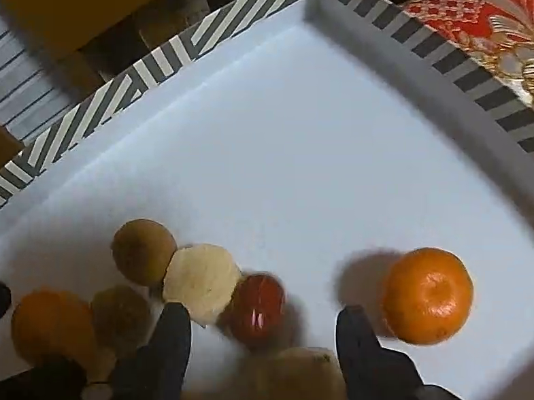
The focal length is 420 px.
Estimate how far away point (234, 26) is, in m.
0.20
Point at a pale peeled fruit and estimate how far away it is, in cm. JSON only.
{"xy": [201, 283], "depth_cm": 15.3}
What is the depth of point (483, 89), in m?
0.14
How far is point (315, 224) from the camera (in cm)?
16.8
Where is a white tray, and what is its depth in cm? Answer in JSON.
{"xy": [405, 147], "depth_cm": 17.2}
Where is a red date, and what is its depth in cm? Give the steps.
Pixel: (256, 305)
Edge pixels: (250, 346), (261, 273)
Size in the image = sqrt((261 - 250)**2 + (346 - 273)**2) = 74 px
Actual size ~ 2.6 cm
Distance from the camera = focal length * actual size / size in the image = 420 * 2.6 / 74 = 14.8 cm
